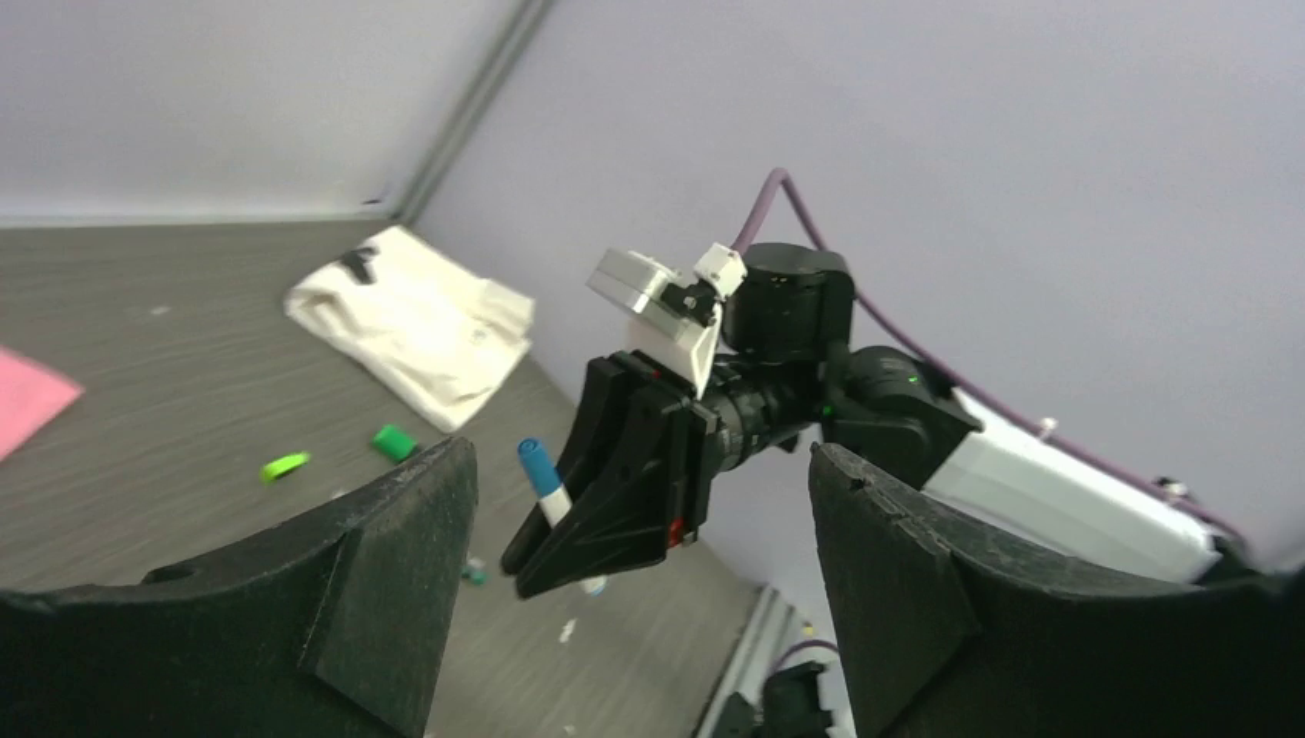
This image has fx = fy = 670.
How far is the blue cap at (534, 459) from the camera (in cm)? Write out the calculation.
Real size ~ 2.9 cm
Opposite edges: (524, 440), (551, 492)
Size in pixels = sqrt((551 - 524)**2 + (492 - 440)**2) = 59 px
Depth = focal length * real size / size in pixels = 670 * 2.9 / 59 = 32.9 cm
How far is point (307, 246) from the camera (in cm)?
75.6
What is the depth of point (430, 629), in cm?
11.7
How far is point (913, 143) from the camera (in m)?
0.707
